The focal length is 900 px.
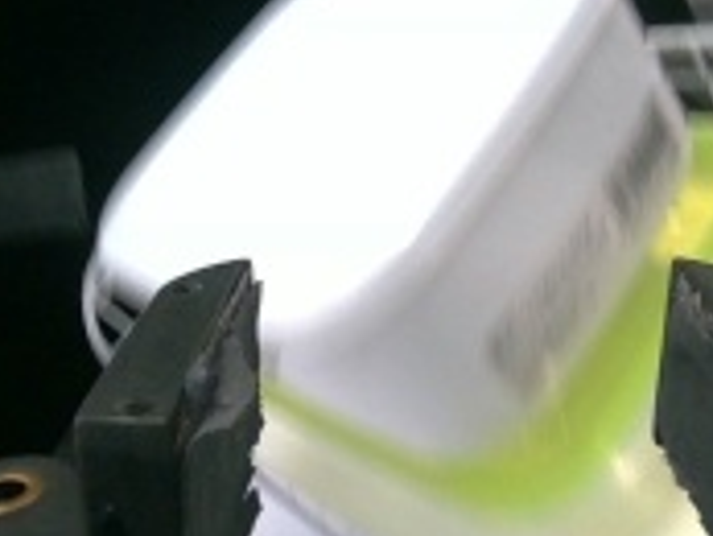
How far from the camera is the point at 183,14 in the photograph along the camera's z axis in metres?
1.297

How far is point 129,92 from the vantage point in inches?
50.48

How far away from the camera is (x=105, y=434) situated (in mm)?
81

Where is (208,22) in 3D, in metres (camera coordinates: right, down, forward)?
(-0.215, -0.358, 1.319)

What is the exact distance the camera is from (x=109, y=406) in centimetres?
8.4

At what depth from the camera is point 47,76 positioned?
1.221m

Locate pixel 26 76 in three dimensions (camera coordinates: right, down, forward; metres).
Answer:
(-0.437, -0.255, 1.209)

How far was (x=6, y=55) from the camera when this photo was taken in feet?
3.904

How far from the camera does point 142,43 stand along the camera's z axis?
1.277 m

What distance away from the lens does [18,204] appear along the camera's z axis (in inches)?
11.55

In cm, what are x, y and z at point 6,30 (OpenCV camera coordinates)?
(-45.5, -30.9, 118.4)

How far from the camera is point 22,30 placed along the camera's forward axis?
3.914 feet
